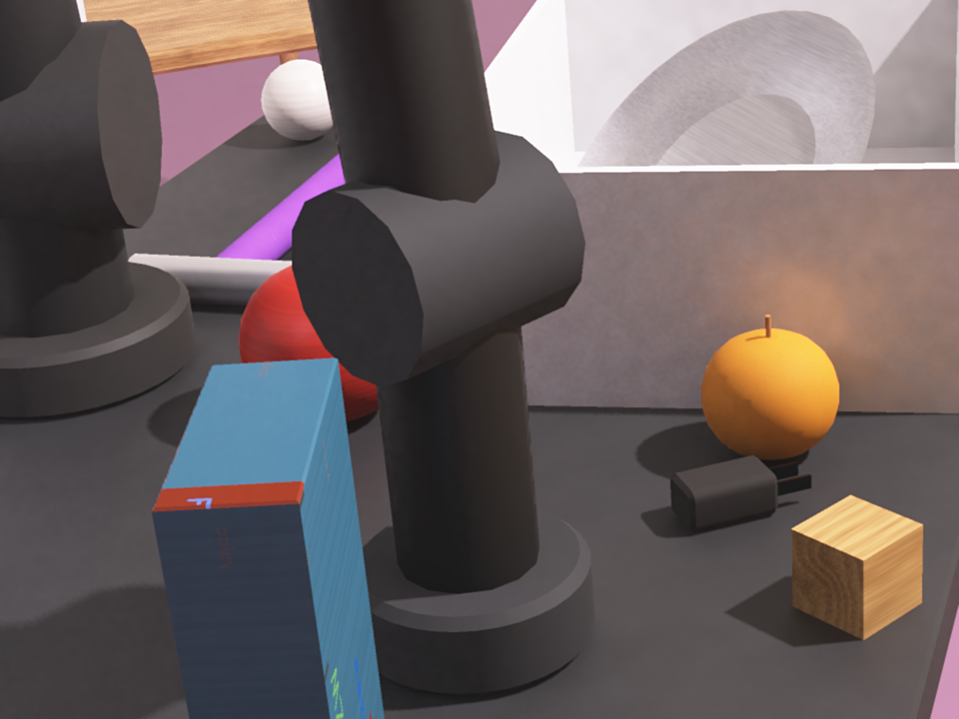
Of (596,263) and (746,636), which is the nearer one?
(746,636)

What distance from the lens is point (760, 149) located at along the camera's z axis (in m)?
0.982

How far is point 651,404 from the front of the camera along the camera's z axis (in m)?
0.892

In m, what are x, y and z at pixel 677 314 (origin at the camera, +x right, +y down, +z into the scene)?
(0.093, -0.021, 0.869)

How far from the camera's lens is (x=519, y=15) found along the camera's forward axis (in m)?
4.163

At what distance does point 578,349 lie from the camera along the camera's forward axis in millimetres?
888

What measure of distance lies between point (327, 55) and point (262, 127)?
0.753 m

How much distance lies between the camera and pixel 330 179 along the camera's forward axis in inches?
46.13

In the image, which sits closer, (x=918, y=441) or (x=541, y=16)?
(x=918, y=441)

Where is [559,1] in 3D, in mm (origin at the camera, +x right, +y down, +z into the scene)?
(51, -229, 1186)

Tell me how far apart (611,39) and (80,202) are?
431mm

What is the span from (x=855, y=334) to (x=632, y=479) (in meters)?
0.126

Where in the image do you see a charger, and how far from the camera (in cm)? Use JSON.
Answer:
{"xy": [732, 491], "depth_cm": 77.7}

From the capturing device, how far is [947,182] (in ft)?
2.673

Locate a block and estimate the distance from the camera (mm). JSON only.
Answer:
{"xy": [857, 566], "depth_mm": 689}

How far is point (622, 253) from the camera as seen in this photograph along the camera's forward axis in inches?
33.93

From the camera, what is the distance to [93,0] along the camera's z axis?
2599 mm

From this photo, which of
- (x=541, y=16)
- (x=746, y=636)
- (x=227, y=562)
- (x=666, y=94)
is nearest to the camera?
(x=227, y=562)

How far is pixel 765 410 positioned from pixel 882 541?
0.392 feet
